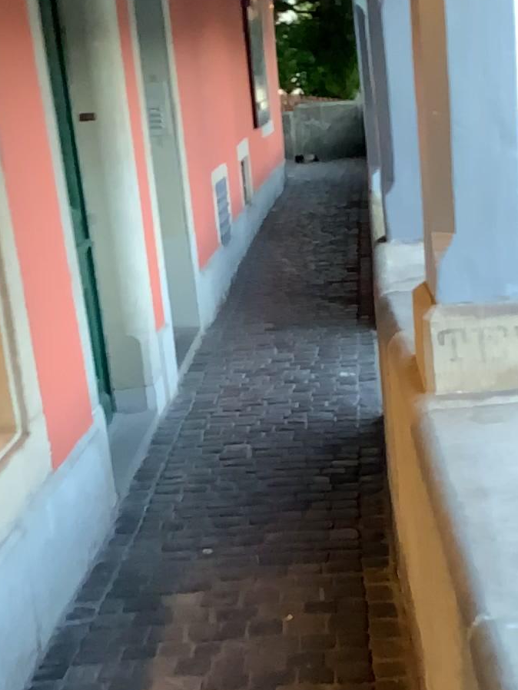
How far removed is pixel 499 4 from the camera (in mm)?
2311

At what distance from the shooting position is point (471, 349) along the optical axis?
245 centimetres

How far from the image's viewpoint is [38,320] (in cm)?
341

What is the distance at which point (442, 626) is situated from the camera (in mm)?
1862

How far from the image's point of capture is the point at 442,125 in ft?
7.94

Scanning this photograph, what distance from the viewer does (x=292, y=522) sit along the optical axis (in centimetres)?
385

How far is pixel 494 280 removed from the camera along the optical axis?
2442mm

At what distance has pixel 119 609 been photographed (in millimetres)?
3344

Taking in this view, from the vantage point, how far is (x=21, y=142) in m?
3.40
